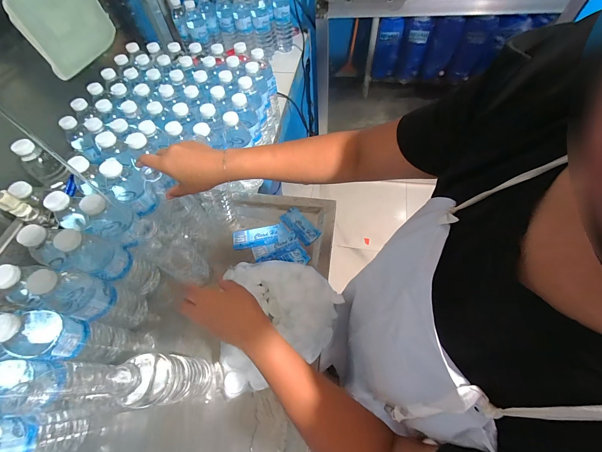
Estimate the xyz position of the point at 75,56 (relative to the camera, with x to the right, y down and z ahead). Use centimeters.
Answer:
(-53.1, -39.9, 61.6)

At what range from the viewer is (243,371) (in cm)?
42.2

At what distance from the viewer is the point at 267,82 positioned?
696 millimetres

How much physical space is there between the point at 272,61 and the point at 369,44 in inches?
48.84

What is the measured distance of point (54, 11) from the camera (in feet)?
1.871

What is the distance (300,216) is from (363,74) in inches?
76.45

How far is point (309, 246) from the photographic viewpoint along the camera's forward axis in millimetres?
562

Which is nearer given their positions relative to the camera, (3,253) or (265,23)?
(3,253)

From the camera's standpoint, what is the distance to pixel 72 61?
61.0 cm

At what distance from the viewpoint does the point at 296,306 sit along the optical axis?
0.425 meters

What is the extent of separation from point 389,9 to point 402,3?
46 mm

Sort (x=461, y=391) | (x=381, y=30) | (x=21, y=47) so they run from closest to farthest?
(x=461, y=391) → (x=21, y=47) → (x=381, y=30)

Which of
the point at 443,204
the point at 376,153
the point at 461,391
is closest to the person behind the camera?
the point at 461,391

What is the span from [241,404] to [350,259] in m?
1.136

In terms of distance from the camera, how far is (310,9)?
1050 millimetres

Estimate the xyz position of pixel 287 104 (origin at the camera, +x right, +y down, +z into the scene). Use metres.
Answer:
(-0.045, -0.416, 0.895)

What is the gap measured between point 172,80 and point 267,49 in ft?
1.665

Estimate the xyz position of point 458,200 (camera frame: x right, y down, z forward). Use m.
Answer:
(0.152, -0.025, 0.253)

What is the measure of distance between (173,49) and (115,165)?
1.542 ft

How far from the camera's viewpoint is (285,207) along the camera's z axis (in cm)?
61.4

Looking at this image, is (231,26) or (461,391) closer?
(461,391)

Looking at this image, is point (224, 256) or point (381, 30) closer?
point (224, 256)

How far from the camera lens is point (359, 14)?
0.969 m
